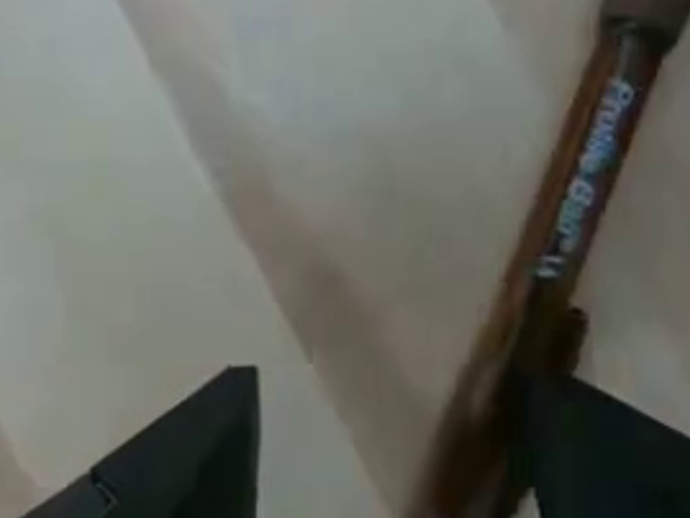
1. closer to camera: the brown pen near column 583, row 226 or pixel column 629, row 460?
Pixel column 629, row 460.
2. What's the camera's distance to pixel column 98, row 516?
Around 6.6 cm.
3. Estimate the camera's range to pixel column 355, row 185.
Around 11.4 cm.
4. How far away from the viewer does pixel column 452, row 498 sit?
Around 11.5 cm.
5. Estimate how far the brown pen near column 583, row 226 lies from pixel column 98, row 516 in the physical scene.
Around 7.3 cm.
